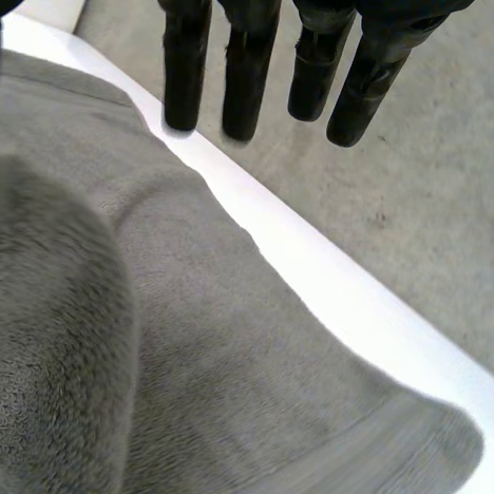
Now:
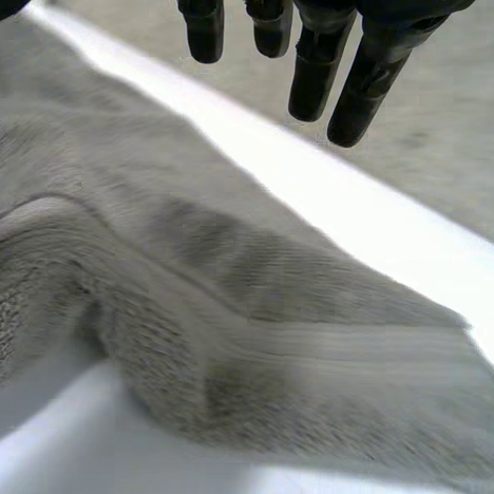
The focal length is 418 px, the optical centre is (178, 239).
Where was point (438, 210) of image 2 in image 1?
[392, 288]
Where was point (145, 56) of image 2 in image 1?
[152, 98]
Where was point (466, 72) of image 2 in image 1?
[430, 170]
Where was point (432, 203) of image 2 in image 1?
[387, 281]
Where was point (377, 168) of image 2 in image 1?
[343, 240]
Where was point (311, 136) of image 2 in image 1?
[290, 200]
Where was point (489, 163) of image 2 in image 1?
[440, 254]
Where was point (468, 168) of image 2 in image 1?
[422, 255]
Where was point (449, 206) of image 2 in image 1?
[402, 286]
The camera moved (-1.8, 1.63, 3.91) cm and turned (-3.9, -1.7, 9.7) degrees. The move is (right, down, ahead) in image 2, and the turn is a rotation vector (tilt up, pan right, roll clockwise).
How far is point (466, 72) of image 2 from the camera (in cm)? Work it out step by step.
Same point in image 1: (430, 170)
Lens distortion: small
With the camera's turn undone = (430, 170) rotated by (3.9, 1.7, -9.7) degrees = (433, 95)
Shift in x = 433 - 466 = -33 px
Pixels from centre = 433 - 178 = 255 px
Depth = (focal length · move right - pixels from centre · move ahead) / shift = (418 · (-1.8) - 255 · 3.91) / (-33) = (-752.4 - 997.05) / (-33) = -1749.45 / (-33) = 53.0 cm
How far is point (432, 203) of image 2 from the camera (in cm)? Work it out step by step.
Same point in image 1: (387, 281)
Lens distortion: small
With the camera's turn undone = (387, 281) rotated by (3.9, 1.7, -9.7) degrees = (404, 216)
Shift in x = 404 - 432 = -28 px
Pixels from centre = 404 - 178 = 226 px
Depth = (focal length · move right - pixels from centre · move ahead) / shift = (418 · (-1.8) - 226 · 3.91) / (-28) = (-752.4 - 883.66) / (-28) = -1636.06 / (-28) = 58.4 cm
